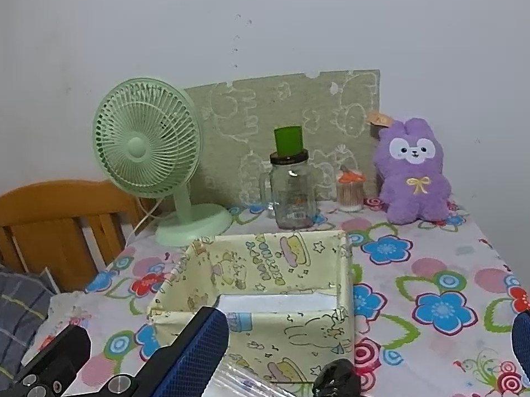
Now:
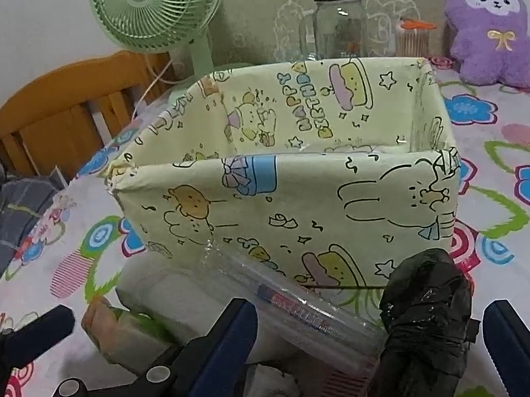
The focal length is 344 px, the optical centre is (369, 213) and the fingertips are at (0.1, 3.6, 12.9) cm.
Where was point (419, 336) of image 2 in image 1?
out of view
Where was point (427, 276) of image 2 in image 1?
[333, 373]
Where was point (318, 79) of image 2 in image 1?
[273, 246]
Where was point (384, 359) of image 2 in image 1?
out of view
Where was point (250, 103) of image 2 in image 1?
[228, 260]
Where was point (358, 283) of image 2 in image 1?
[302, 379]
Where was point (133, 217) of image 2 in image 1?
[163, 340]
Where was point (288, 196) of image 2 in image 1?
[258, 332]
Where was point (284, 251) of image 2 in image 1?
[257, 361]
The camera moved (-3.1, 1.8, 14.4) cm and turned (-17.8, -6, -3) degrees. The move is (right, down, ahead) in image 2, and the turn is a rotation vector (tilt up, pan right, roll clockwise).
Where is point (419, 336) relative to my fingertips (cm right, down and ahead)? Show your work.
Match in image 1: out of view, so can't triangulate
Depth ≈ 13.1 cm
Right of the camera ≈ 2.0 cm
Down from the camera ≈ 5.0 cm
Offset = (right, down, depth) - fingertips = (2.0, 5.0, 13.1) - (0.1, 3.6, 12.9) = (1.9, 1.4, 0.2) cm
Between the fingers? maybe
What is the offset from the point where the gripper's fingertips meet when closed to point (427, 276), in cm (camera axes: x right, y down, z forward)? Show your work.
Match in image 1: (333, 373)
Lens distortion: too large to triangulate
Depth ≈ 14.6 cm
Right of the camera = (x - centre x) · depth / focal length = (427 - 369) · 14.6 / 344 = 2.5 cm
Down from the camera = (y - centre y) · depth / focal length = (276 - 213) · 14.6 / 344 = 2.7 cm
Offset = (right, down, depth) - fingertips = (2.5, 2.7, 14.6) - (0.1, 3.6, 12.9) = (2.4, -0.9, 1.7) cm
Between the fingers? no
